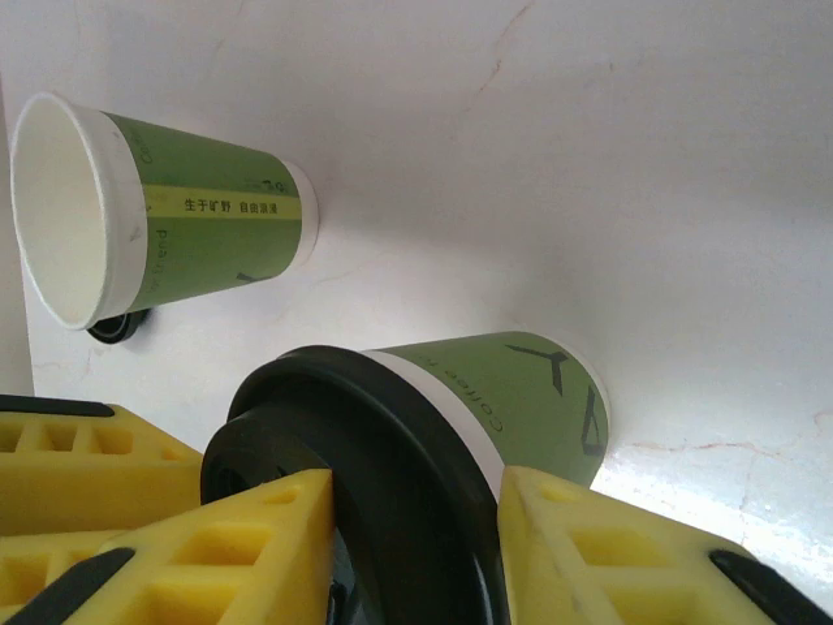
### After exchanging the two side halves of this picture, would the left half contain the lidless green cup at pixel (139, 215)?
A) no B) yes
A

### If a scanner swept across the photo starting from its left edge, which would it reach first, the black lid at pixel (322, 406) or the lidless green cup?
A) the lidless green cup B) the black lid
A

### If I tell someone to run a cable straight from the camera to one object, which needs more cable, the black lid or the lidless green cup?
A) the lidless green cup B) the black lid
A

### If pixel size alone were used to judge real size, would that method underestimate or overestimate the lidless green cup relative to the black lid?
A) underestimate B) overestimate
A

